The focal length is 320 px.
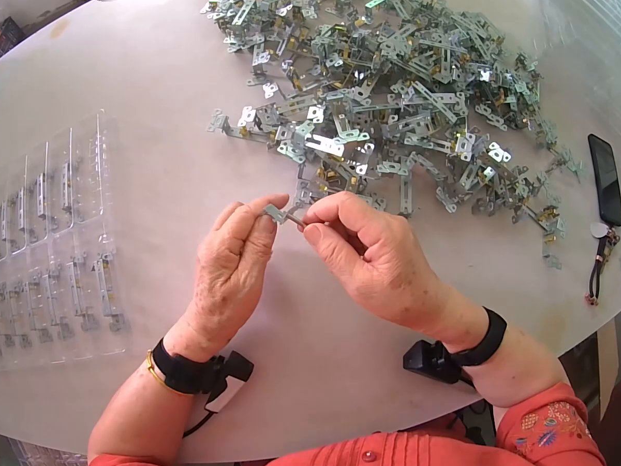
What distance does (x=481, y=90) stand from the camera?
388mm

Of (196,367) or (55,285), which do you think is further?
(55,285)

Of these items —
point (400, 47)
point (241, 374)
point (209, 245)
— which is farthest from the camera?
point (400, 47)

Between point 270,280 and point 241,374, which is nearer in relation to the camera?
point 241,374

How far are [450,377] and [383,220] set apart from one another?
0.20 metres

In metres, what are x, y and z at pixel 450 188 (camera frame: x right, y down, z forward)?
(0.164, -0.051, 0.347)

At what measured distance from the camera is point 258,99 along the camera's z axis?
39.7 centimetres

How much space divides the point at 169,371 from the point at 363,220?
221 mm

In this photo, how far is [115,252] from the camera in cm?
35.5

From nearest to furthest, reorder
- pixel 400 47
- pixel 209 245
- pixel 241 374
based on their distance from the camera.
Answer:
pixel 209 245 < pixel 241 374 < pixel 400 47

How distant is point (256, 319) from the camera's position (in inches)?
13.36

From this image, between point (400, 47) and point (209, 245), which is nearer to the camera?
point (209, 245)

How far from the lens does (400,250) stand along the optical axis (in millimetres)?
233

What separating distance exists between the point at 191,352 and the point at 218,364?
0.138 ft

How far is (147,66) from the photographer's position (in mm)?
416

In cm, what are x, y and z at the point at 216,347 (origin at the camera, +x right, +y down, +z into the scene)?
(-8.6, 10.7, 27.3)

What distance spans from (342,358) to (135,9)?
0.70m

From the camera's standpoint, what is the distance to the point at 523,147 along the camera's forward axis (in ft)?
1.31

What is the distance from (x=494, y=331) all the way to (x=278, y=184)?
0.28 meters

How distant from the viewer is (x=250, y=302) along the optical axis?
0.869 feet

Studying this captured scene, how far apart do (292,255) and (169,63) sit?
359 mm

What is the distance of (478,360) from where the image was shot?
0.26m

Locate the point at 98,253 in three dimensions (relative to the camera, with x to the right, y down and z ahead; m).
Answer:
(-0.276, 0.027, 0.350)
